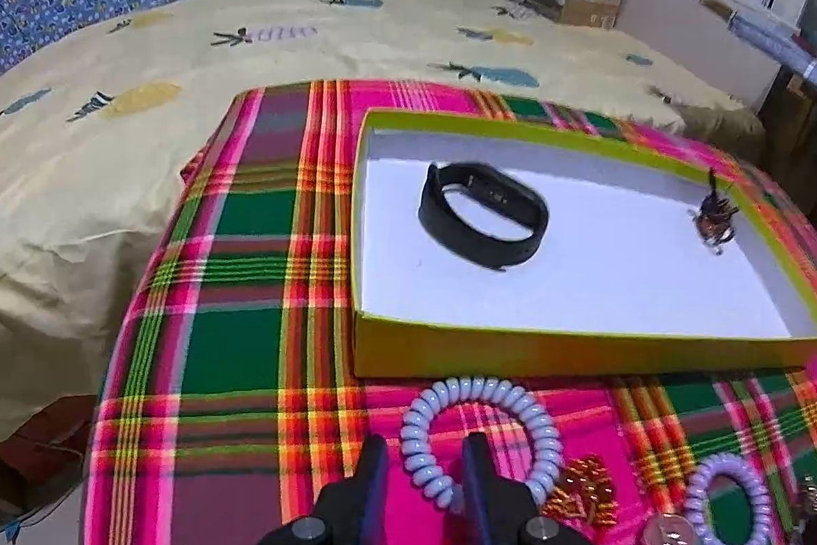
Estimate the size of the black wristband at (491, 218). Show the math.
Physical size: about 6.1 cm
Opposite edges: (424, 185), (539, 243)
Size in pixels = sqrt((539 - 424)^2 + (243 - 185)^2) = 129 px
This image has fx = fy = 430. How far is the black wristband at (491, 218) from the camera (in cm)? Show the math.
Distance from the camera = focal length * physical size / size in pixels = 430 * 6.1 / 129 = 20.3 cm
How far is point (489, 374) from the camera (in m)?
0.151
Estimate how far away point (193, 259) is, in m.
0.168
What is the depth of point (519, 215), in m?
0.205
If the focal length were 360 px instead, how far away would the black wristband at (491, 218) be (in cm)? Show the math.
Distance from the camera = focal length * physical size / size in pixels = 360 * 6.1 / 129 = 17.0 cm
